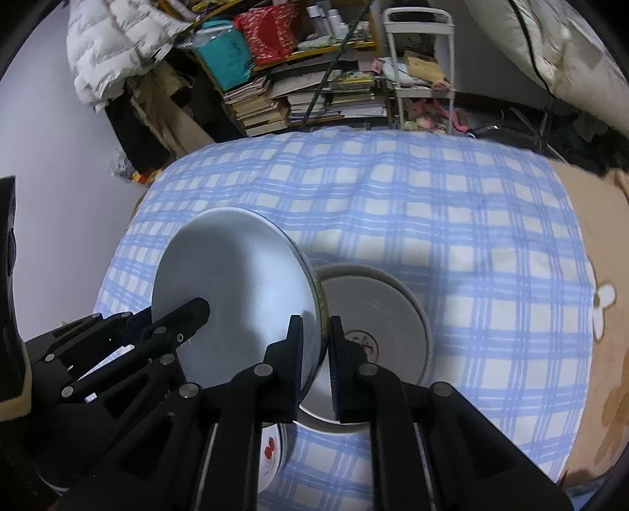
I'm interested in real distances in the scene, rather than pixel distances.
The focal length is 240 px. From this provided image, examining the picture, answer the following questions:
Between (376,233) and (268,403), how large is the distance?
0.224m

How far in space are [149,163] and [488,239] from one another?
4.126 feet

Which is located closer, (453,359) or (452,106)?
(453,359)

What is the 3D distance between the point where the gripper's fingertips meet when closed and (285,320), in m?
0.023

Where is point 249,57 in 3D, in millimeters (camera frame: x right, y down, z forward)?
(-248, -782, 662)

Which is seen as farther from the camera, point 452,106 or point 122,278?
point 452,106

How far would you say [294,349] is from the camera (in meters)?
0.090

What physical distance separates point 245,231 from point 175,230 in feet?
1.018

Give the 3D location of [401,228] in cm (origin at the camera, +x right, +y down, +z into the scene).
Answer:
(9.5, -3.5, 25.1)

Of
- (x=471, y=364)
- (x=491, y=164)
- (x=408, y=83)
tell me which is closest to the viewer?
(x=471, y=364)

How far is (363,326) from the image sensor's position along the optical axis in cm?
17.9

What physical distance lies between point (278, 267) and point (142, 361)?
0.090 meters

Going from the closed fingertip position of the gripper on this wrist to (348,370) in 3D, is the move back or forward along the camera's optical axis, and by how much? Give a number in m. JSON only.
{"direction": "back", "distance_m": 0.051}

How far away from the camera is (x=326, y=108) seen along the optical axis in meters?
0.883

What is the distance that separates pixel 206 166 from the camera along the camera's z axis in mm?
426

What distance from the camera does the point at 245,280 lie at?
0.150 meters

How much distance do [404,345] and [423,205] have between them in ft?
0.551

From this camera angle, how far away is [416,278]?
22.5 cm

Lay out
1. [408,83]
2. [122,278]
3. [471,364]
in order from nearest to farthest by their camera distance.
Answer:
1. [471,364]
2. [122,278]
3. [408,83]

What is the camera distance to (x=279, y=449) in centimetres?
17.3

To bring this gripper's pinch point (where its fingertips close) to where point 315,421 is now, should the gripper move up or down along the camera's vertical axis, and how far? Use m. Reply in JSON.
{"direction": "down", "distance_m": 0.085}

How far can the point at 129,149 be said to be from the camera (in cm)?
78.7

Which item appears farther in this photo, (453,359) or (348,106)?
(348,106)

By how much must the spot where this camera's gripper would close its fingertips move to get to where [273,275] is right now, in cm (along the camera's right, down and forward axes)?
(-2.5, -2.8, 1.3)

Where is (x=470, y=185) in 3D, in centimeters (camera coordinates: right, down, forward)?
(19.7, -9.4, 24.8)

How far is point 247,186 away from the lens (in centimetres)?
35.4

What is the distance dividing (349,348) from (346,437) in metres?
0.162
